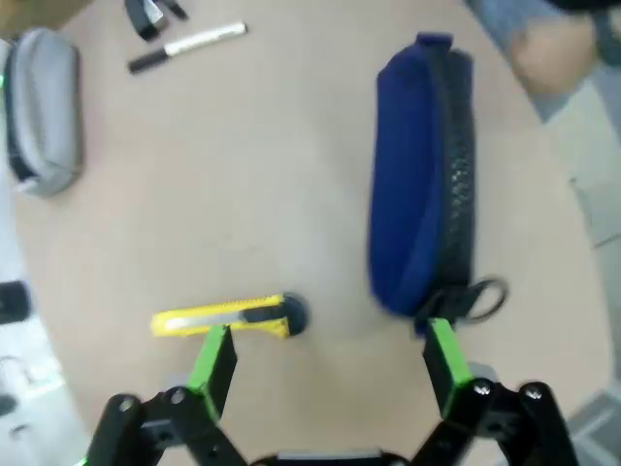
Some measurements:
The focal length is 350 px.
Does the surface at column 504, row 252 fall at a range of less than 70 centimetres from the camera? Yes.
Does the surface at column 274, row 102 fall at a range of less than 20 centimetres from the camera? No.
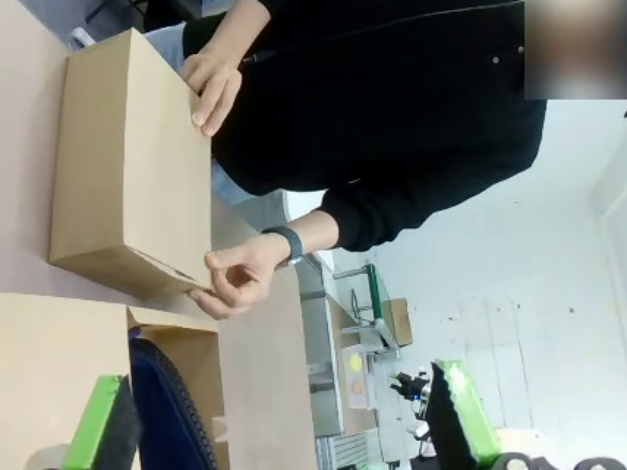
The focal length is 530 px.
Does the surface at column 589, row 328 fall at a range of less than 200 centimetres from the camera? No.
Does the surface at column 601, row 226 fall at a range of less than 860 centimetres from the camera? Yes.
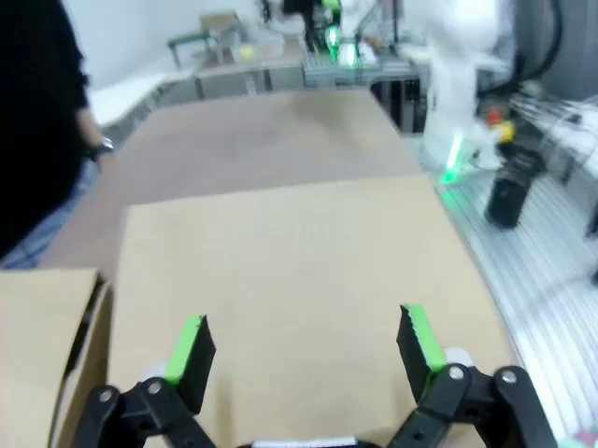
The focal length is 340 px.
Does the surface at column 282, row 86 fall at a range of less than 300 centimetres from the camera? Yes.
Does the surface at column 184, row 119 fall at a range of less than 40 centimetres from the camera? No.
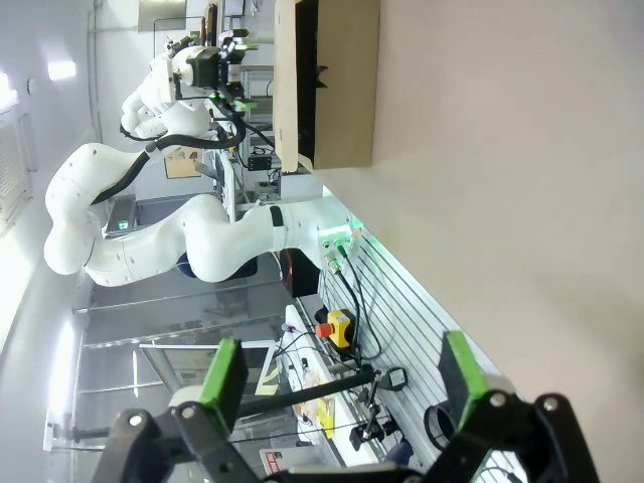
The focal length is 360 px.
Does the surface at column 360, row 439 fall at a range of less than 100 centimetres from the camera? Yes.
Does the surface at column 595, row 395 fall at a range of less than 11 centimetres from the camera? No.
